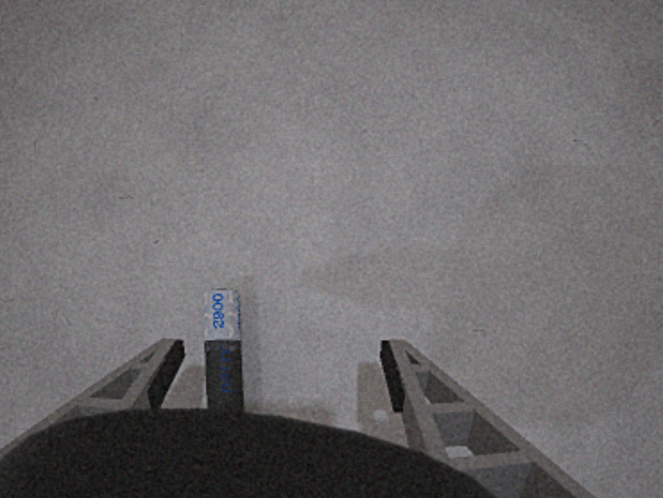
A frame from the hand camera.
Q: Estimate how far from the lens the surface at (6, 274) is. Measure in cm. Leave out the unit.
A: 19.6
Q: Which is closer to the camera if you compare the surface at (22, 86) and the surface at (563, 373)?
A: surface at (563, 373)
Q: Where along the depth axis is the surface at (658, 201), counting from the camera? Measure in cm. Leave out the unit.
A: 17.3
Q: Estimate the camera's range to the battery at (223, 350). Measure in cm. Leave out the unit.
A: 16.0
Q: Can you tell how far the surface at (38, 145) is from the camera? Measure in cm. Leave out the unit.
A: 21.7
